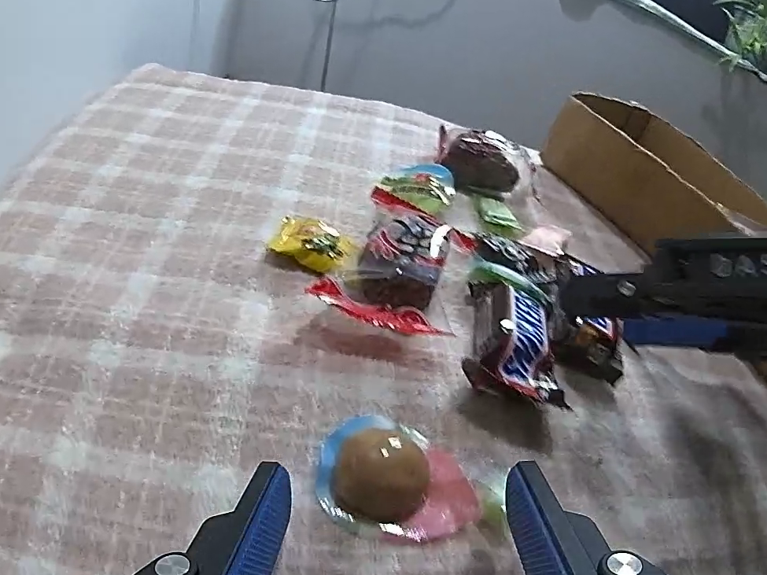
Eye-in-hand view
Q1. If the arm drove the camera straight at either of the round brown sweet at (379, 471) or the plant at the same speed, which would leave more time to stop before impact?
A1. the plant

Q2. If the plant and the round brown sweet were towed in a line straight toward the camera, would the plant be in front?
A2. no

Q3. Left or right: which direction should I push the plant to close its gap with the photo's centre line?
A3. left

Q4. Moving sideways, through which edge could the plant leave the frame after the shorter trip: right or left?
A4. right

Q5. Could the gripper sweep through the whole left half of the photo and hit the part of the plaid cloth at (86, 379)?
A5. yes

